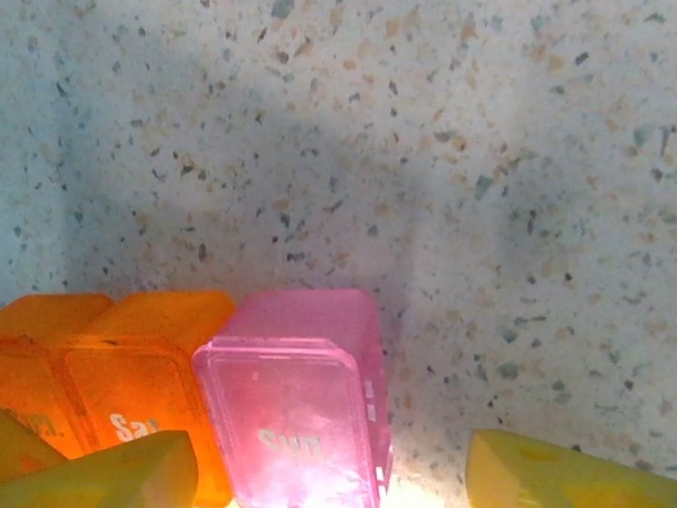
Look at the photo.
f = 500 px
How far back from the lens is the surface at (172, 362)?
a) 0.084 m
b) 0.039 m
a)
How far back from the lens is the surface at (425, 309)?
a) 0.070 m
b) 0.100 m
b)
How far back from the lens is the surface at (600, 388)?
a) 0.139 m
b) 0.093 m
b)
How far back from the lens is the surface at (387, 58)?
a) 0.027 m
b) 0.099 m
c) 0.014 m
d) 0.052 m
b)
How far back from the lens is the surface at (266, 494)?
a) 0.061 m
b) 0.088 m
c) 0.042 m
b)
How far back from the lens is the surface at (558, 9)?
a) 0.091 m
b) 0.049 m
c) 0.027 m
a)
